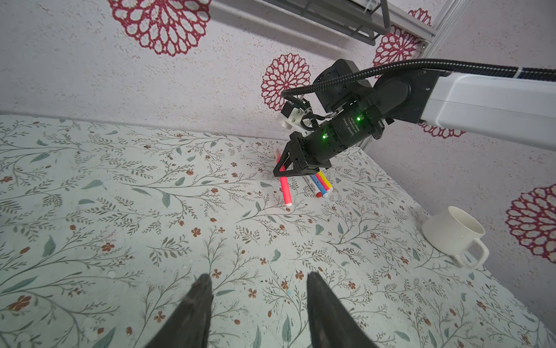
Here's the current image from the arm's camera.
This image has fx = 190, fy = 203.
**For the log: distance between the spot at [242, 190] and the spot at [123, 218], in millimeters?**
231 mm

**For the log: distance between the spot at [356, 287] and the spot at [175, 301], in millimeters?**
310 mm

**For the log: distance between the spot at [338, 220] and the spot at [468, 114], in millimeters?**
317 mm

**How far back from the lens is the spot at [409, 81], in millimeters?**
241 mm

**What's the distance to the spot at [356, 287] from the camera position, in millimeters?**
361 mm

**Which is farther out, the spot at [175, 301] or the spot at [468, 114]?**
The spot at [175, 301]

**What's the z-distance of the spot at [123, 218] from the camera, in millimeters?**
331 mm

